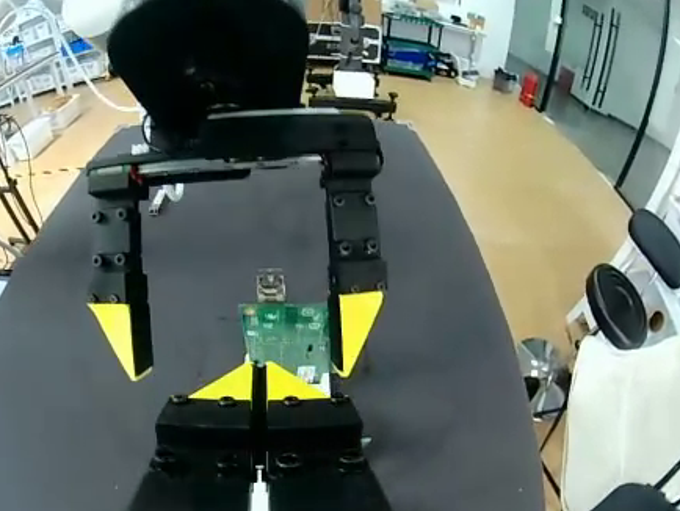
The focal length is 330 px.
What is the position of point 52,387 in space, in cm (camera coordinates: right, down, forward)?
(-29.1, 14.7, 22.8)

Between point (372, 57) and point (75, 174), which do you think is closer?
point (75, 174)

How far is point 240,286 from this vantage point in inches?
14.12

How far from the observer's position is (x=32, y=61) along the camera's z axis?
66.89 inches

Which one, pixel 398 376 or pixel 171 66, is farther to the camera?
pixel 398 376

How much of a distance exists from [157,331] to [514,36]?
507.9 centimetres

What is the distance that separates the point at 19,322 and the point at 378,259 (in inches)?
17.28

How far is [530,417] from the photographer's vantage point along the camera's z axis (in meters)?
0.279

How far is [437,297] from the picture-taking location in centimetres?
37.9

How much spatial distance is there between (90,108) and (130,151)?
3.138 metres

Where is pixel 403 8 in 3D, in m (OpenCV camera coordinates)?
(0.915, -2.845, 3.058)

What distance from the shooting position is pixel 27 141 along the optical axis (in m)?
1.726

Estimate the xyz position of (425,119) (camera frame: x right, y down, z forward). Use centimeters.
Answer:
(74.4, -109.3, 251.5)

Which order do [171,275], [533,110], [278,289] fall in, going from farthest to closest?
1. [533,110]
2. [171,275]
3. [278,289]

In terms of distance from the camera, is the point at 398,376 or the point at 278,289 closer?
the point at 278,289

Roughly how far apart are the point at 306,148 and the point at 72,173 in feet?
8.015

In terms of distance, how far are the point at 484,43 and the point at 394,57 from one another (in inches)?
61.15

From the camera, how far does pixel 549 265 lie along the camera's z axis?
1539mm

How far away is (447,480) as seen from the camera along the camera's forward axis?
0.778 feet

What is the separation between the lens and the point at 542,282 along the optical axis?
1.456 metres

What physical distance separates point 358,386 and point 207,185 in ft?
1.209

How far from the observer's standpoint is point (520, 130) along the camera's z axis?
271.5 centimetres

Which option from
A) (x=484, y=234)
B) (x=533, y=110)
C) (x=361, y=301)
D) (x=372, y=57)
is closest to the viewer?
(x=361, y=301)
